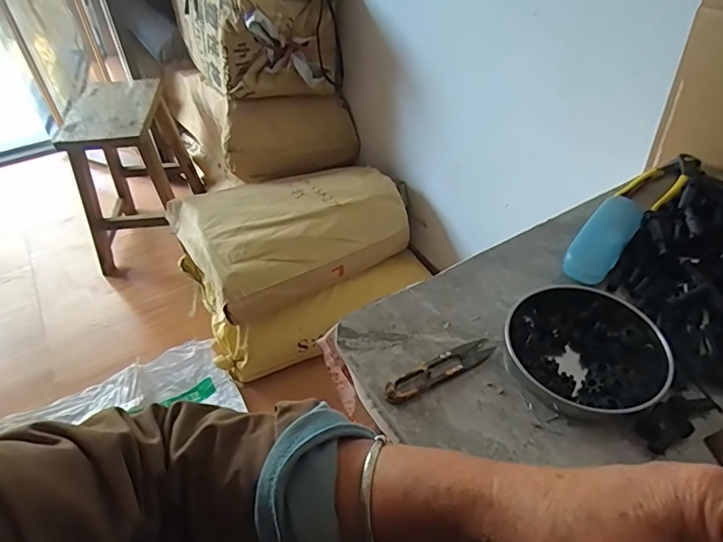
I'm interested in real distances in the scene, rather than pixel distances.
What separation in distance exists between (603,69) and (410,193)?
73.1 centimetres

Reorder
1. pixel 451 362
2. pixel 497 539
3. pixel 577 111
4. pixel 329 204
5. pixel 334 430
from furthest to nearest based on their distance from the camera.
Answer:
1. pixel 577 111
2. pixel 329 204
3. pixel 451 362
4. pixel 334 430
5. pixel 497 539

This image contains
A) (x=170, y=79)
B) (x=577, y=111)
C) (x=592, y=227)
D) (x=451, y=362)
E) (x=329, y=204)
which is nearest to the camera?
(x=451, y=362)

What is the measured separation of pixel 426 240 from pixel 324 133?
48.9 cm

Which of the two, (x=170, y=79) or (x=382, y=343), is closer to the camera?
(x=382, y=343)

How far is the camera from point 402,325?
19.86 inches

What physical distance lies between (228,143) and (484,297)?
1.129 m

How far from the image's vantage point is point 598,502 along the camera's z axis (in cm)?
18.7

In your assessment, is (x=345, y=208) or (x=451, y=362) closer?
(x=451, y=362)

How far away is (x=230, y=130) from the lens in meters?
1.423

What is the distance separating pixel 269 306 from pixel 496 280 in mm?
825

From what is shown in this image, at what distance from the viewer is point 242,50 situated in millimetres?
1356

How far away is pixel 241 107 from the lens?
144.6 centimetres

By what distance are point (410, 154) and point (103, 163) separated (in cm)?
150.6

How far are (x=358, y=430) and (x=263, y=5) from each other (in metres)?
1.338

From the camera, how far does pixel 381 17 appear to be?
1.452 metres

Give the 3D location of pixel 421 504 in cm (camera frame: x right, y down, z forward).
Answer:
(2.7, 10.4, 21.9)

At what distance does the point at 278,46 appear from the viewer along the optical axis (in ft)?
4.549

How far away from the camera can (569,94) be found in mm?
1617

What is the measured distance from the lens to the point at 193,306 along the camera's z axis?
153.6 cm

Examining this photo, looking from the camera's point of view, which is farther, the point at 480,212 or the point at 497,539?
the point at 480,212

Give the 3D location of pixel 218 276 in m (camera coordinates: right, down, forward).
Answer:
(-0.347, 0.014, 1.194)

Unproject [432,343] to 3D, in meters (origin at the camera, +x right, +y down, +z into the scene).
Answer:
(0.071, 0.072, 0.486)
